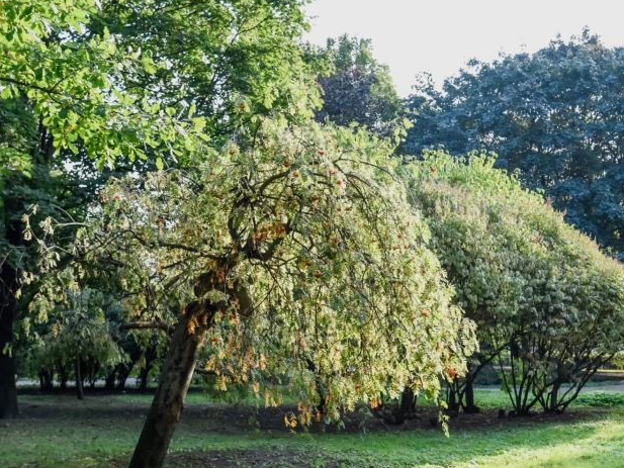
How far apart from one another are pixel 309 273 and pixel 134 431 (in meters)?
10.8

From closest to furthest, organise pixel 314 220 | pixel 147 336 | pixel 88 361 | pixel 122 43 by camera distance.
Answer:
pixel 314 220 → pixel 147 336 → pixel 122 43 → pixel 88 361

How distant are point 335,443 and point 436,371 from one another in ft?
24.1

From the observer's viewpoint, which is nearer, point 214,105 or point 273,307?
point 273,307

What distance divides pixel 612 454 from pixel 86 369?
1845 cm

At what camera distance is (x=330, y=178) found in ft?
24.2

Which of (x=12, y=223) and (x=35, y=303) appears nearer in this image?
(x=35, y=303)

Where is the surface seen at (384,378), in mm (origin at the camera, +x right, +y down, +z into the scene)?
(789, 1560, 8124)

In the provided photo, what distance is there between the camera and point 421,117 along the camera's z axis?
37686 mm

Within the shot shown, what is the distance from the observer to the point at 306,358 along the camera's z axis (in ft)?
27.0

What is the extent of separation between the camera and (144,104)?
8995 millimetres

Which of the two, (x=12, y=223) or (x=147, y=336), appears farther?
(x=12, y=223)

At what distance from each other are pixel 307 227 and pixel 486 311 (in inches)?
399

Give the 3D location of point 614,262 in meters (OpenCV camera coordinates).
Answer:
(7.37, 0.69, 18.12)

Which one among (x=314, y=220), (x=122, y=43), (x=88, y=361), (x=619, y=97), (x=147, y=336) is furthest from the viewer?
(x=619, y=97)

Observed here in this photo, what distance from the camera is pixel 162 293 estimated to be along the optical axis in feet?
29.6

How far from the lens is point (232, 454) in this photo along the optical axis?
13054 mm

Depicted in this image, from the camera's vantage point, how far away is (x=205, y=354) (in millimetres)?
10476

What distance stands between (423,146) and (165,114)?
28388 millimetres

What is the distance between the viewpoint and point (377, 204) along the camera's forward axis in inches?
293

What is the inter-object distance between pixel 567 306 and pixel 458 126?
20.8m

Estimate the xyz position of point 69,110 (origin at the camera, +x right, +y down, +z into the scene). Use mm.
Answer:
(-2502, -1272, 8132)

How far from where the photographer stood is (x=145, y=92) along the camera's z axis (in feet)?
42.7
